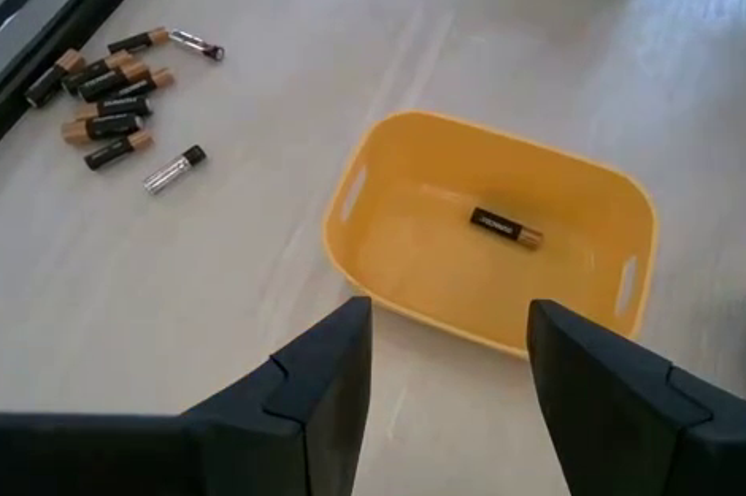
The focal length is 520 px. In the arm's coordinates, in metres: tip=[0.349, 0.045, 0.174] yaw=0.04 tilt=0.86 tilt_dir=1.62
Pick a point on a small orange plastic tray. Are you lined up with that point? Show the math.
Small orange plastic tray: at (456, 276)
Where the gripper would land, going straight down: (412, 438)
Offset right in the picture ≈ 0.027 m
Offset up in the picture ≈ 0.087 m
Picture right, in the arm's axes = (cos(yaw), sin(yaw)) = (cos(0.04), sin(0.04)) = (0.999, 0.040)
Picture up, in the arm's axes = (-sin(yaw), cos(yaw)) = (-0.040, 0.999)
Move = offset right × picture right + offset up × picture up = 0.027 × (0.999, 0.040) + 0.087 × (-0.040, 0.999) = (0.023, 0.088) m
Target = tip + move = (0.349, 0.045) + (0.023, 0.088) = (0.372, 0.133) m
Distance to move = √(0.023² + 0.088²) = 0.091 m
Lined up (within 0.02 m)? 0.091 ≥ 0.02, so no
